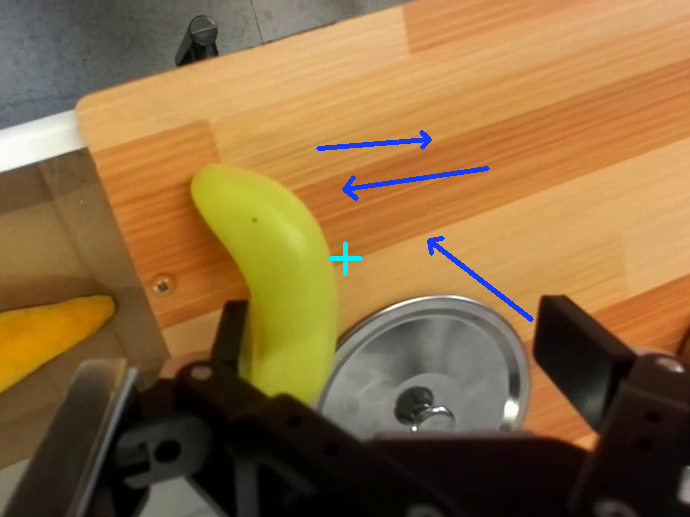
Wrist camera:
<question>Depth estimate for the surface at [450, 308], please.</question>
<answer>19.9 cm</answer>
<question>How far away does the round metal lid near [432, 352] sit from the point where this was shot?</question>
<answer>20.4 cm</answer>
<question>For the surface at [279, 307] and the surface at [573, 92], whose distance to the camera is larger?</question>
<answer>The surface at [573, 92]</answer>
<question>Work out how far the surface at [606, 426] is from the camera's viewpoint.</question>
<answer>9.3 cm</answer>
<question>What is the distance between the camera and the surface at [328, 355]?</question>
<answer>16.8 cm</answer>
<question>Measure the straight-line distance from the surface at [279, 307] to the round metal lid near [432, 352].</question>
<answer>7.4 cm</answer>
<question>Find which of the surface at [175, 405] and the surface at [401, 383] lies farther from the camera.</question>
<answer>The surface at [401, 383]</answer>
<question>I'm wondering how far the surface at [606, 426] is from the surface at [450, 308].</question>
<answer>10.6 cm</answer>
